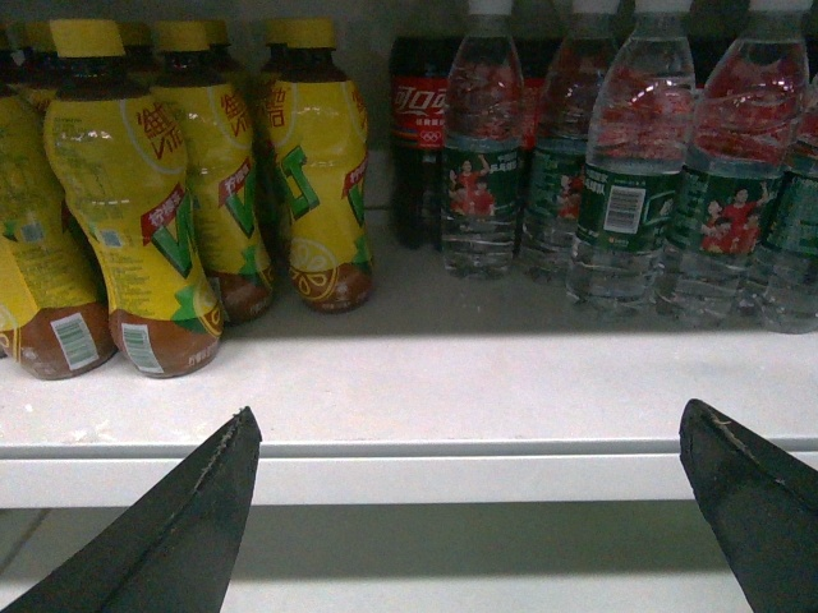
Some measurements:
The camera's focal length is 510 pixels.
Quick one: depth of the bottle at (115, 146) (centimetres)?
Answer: 25.7 cm
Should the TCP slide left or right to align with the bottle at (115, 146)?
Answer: left
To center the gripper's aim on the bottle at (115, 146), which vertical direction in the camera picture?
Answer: up
